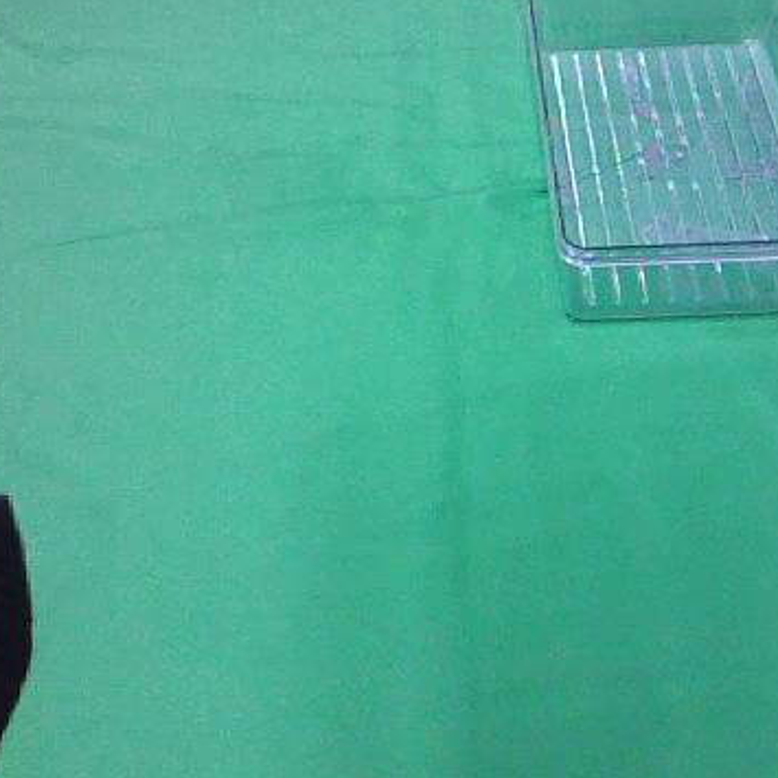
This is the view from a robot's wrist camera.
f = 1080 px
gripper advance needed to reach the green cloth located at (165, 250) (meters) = 0.35
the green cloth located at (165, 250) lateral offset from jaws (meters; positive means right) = -0.12
